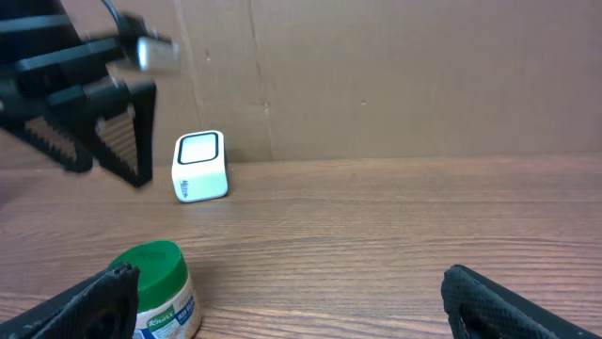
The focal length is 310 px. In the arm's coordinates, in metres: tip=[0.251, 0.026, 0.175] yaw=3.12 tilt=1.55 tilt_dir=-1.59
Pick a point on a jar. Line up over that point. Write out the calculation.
Jar: pixel (167, 318)
Where the gripper would land: below the picture
Gap right in the picture ≈ -0.125 m
Gap up in the picture ≈ 0.105 m
Picture right, in the arm's axes = (cos(yaw), sin(yaw)) = (cos(3.12), sin(3.12)) = (-1.000, 0.022)
Picture up, in the arm's axes = (-sin(yaw), cos(yaw)) = (-0.022, -1.000)
Move = gap right * picture right + gap up * picture up = -0.125 * (-1.000, 0.022) + 0.105 * (-0.022, -1.000) = (0.123, -0.108) m
Target = tip + move = (0.251, 0.026) + (0.123, -0.108) = (0.374, -0.082) m
Distance to move = sqrt(0.123^2 + (-0.108)^2) = 0.164 m
Lined up to begin with (within 0.02 m)? 0.164 >= 0.02, so no
